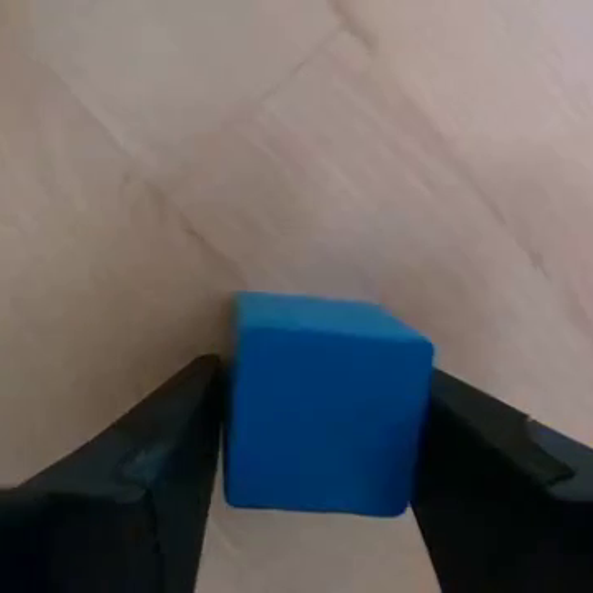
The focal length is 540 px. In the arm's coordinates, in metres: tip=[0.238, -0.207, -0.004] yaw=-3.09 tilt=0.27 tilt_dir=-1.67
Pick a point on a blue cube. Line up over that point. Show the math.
Blue cube: at (322, 404)
Spot straight below the gripper: (297, 387)
Error right in the picture ≈ 0.000 m
Error up in the picture ≈ 0.005 m (measured parallel to the ground, though from here the point appears below the landing spot)
Picture right, in the arm's axes = (cos(yaw), sin(yaw)) = (cos(-3.09), sin(-3.09)) = (-0.999, -0.052)
Picture up, in the arm's axes = (-sin(yaw), cos(yaw)) = (0.052, -0.999)
Move = error right · picture right + error up · picture up = 0.000 · (-0.999, -0.052) + 0.005 · (0.052, -0.999) = (0.000, -0.005) m
Goal = tip + move = (0.238, -0.207) + (0.000, -0.005) = (0.238, -0.212) m
Length of the move = √(0.000² + (-0.005)²) = 0.005 m
Lined up already (within 0.02 m)? 0.005 < 0.02, so yes
